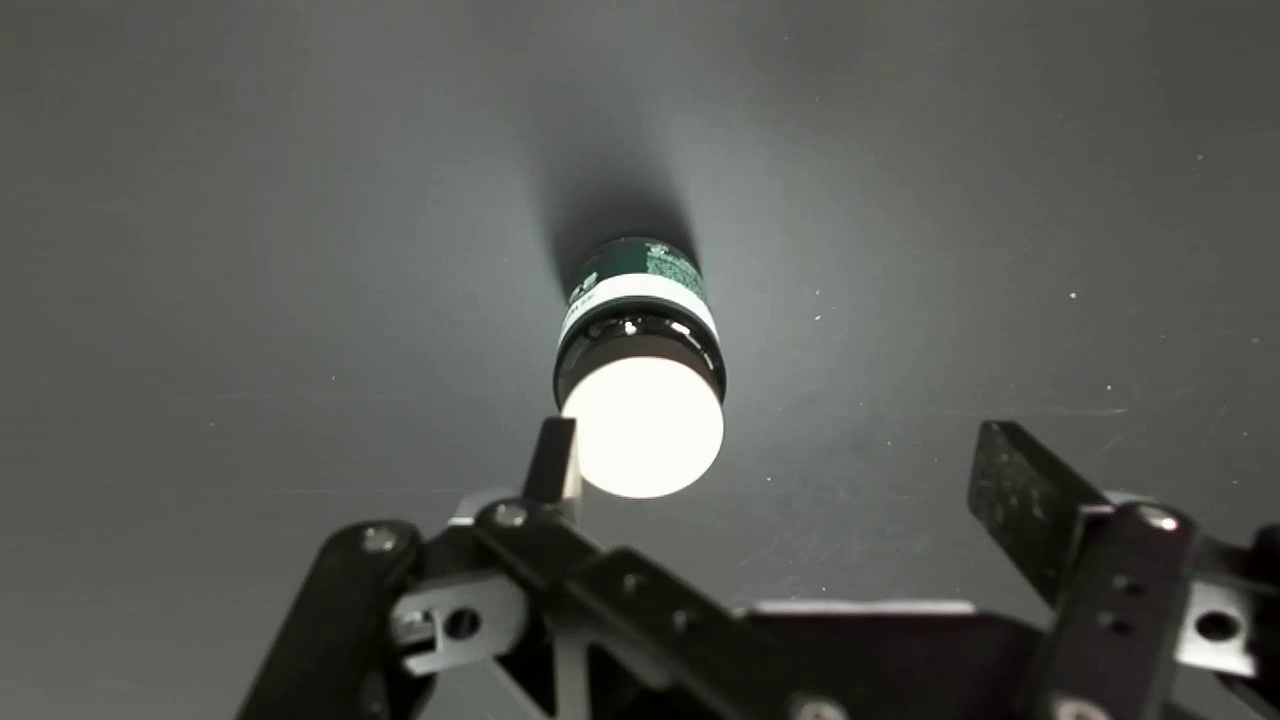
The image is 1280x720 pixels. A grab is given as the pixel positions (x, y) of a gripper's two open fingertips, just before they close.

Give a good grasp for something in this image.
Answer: [[525, 383], [753, 371]]

